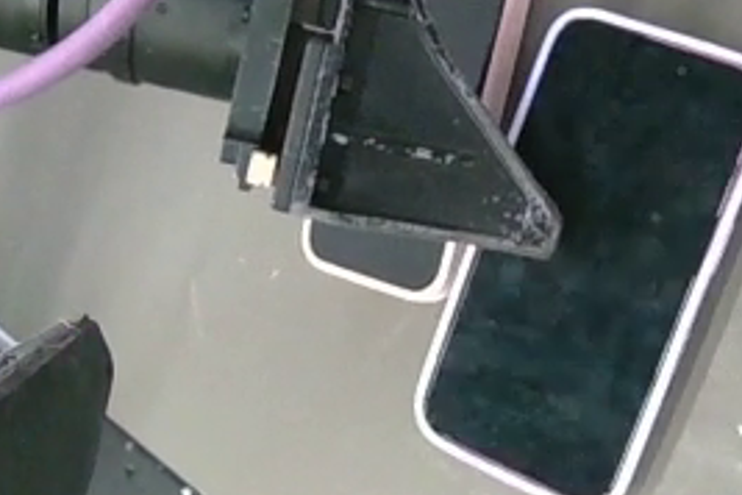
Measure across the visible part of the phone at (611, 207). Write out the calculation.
Physical size ≈ 15.7 cm
Endpoints: (506, 483), (678, 34)
Apparent size = √((678 - 506)² + (483 - 34)²) = 481 px
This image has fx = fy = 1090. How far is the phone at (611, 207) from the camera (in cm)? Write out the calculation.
Distance from the camera = focal length · physical size / apparent size = 1090 · 15.7 / 481 = 35.6 cm
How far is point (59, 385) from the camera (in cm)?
13.1
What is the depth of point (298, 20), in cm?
28.9
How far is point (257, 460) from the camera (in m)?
0.447
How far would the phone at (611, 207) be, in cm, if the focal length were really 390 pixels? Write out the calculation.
Distance from the camera = focal length · physical size / apparent size = 390 · 15.7 / 481 = 12.7 cm
